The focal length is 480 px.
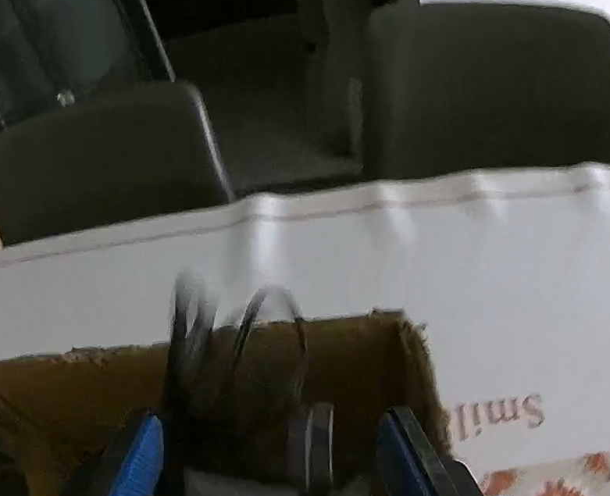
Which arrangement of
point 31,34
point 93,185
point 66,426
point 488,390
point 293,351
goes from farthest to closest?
point 31,34
point 93,185
point 488,390
point 66,426
point 293,351

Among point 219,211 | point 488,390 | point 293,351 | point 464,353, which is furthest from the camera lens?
point 219,211

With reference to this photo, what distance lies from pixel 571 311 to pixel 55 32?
1.482 metres

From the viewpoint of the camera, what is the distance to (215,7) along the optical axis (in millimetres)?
2797

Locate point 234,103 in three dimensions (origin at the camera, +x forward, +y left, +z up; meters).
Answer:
(2.177, 0.319, 0.682)

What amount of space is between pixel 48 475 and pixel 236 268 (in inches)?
9.78

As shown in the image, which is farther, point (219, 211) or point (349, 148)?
point (349, 148)

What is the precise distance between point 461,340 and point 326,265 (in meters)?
0.137

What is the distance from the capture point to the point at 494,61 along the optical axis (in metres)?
0.562

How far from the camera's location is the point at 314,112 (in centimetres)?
198.2

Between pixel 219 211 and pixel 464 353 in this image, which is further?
pixel 219 211

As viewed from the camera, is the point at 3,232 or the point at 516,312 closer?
the point at 516,312

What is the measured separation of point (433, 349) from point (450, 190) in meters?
0.181

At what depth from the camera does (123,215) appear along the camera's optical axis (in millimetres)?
556

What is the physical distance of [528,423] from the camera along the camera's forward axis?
0.286 m

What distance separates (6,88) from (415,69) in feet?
4.585

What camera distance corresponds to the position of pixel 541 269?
374 mm

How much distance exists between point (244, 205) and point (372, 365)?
31.6cm

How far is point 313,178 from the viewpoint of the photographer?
166.5 centimetres

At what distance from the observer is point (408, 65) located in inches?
23.03

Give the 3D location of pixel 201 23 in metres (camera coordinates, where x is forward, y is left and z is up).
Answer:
(2.867, 0.647, 1.483)

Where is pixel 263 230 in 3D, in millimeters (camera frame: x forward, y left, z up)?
(464, 40, 17)

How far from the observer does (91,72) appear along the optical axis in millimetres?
1331
